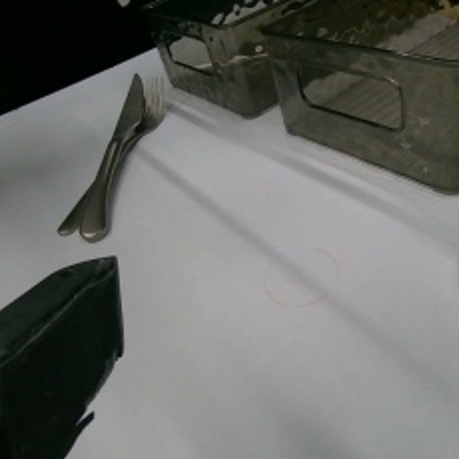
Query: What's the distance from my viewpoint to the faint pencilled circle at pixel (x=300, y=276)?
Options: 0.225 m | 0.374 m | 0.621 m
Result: 0.225 m
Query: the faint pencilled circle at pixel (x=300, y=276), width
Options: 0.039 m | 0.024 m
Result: 0.039 m
